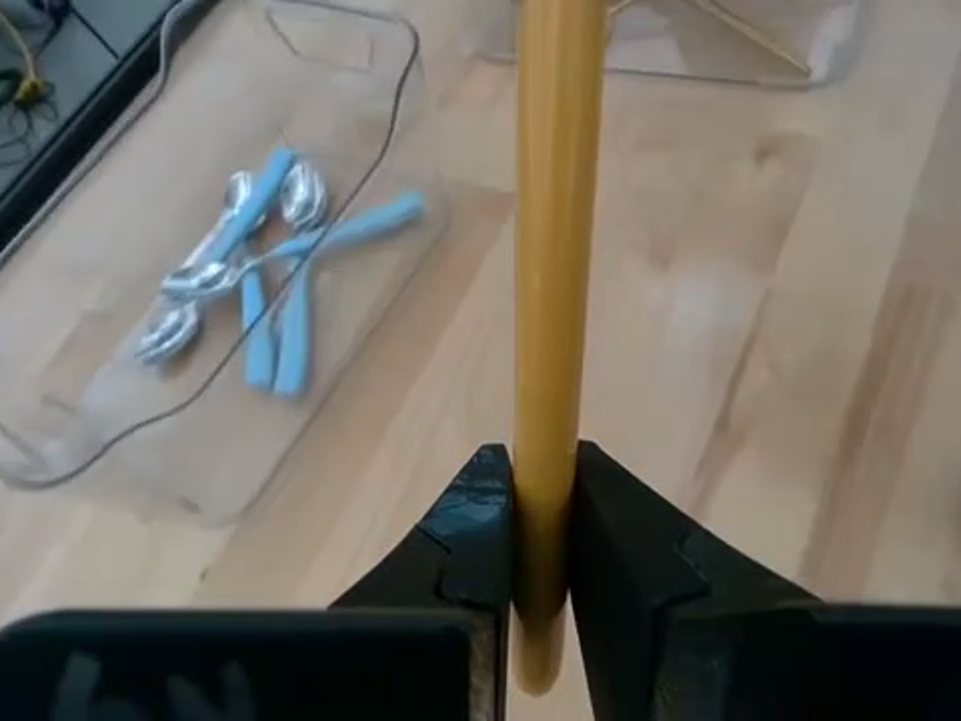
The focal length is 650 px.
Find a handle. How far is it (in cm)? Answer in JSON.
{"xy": [265, 189], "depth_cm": 40.4}
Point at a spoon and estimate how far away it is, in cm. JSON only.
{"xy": [305, 199], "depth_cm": 39.8}
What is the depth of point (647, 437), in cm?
29.4
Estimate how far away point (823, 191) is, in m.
0.329
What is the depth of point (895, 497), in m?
0.258
